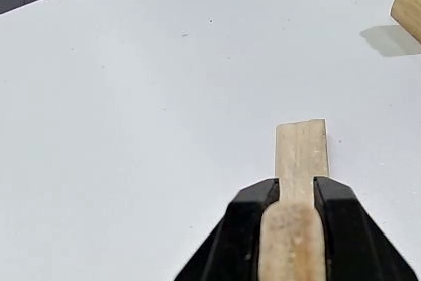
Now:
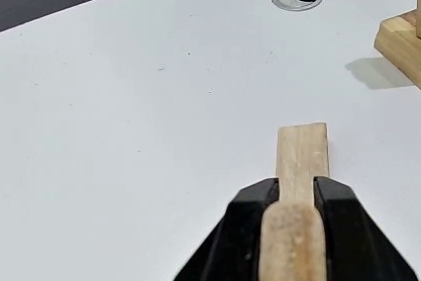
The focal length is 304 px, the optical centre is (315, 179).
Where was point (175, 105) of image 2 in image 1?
[198, 69]
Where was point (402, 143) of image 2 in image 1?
[410, 107]
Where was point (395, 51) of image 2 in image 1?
[410, 18]
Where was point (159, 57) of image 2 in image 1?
[184, 24]
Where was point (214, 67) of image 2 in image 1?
[235, 34]
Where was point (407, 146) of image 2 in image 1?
[415, 110]
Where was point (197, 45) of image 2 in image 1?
[220, 14]
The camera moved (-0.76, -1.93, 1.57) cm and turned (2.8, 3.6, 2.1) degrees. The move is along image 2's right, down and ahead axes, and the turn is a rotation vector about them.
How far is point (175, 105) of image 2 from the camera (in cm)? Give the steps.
Same point in image 1: (198, 69)
Lens distortion: small
Corrected for the turn = (198, 69) rotated by (-2.8, -3.6, -2.1) degrees = (174, 88)
Parallax in y = 88 - 105 = -17 px
Pixels from centre = 88 - 179 = -91 px
Depth = (focal length × move down - pixels from centre × move ahead) / parallax = (304 × (-1.93) - (-91) × 1.57) / (-17) = (-586.72 - (-142.87)) / (-17) = -443.85 / (-17) = 26.1 cm
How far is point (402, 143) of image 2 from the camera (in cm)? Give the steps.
Same point in image 1: (410, 107)
Lens distortion: small
Corrected for the turn = (410, 107) rotated by (-2.8, -3.6, -2.1) degrees = (386, 121)
Parallax in y = 121 - 143 = -22 px
Pixels from centre = 121 - 179 = -58 px
Depth = (focal length × move down - pixels from centre × move ahead) / parallax = (304 × (-1.93) - (-58) × 1.57) / (-22) = (-586.72 - (-91.06)) / (-22) = -495.66 / (-22) = 22.5 cm
